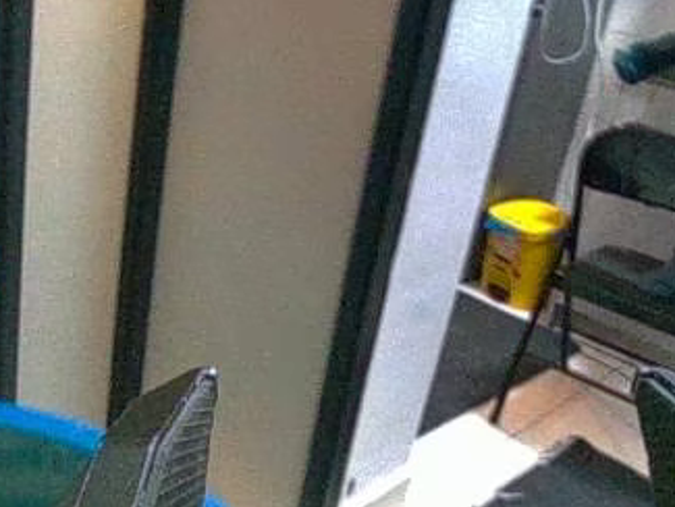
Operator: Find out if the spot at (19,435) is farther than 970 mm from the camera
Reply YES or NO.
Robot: NO
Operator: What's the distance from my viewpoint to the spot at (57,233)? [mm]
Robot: Approximately 918 mm
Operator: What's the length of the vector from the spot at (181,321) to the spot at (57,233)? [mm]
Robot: Approximately 180 mm
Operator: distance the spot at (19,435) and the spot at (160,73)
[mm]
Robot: Approximately 597 mm
